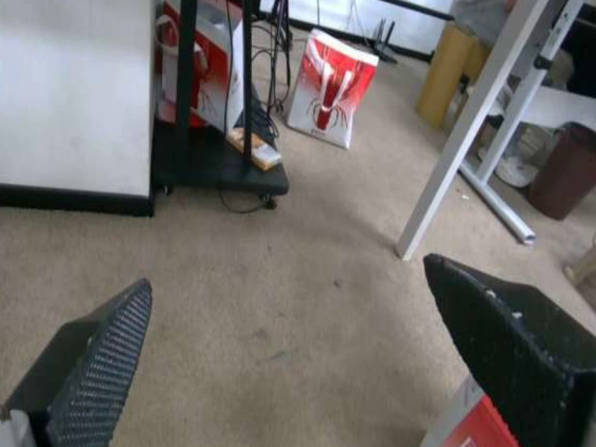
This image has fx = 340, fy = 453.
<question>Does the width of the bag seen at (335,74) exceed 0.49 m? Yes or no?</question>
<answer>No.</answer>
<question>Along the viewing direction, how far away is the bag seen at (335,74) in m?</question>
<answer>1.37</answer>
